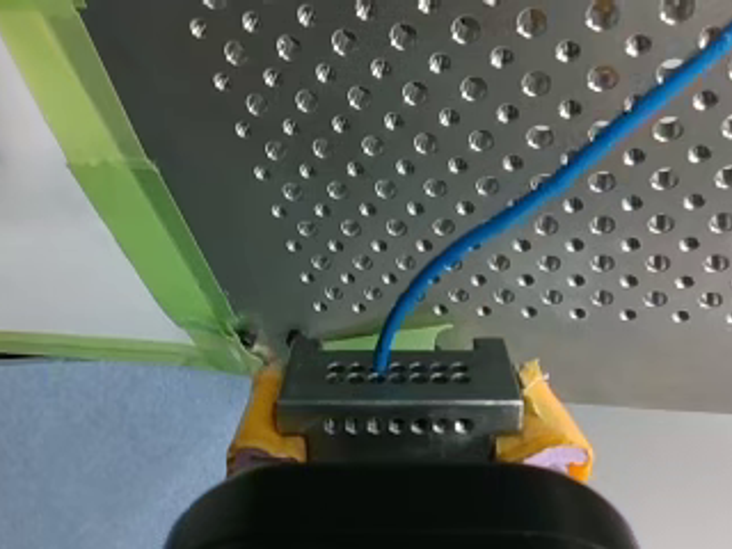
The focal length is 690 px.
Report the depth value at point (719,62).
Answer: 0.206 m
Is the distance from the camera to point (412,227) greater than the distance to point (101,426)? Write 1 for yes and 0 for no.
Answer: 0
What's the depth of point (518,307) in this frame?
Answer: 0.305 m
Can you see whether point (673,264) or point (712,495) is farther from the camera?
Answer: point (712,495)
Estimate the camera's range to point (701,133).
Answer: 0.223 m
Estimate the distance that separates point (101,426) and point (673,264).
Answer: 0.399 m
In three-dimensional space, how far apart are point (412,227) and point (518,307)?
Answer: 0.062 m
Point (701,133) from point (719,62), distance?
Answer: 0.025 m
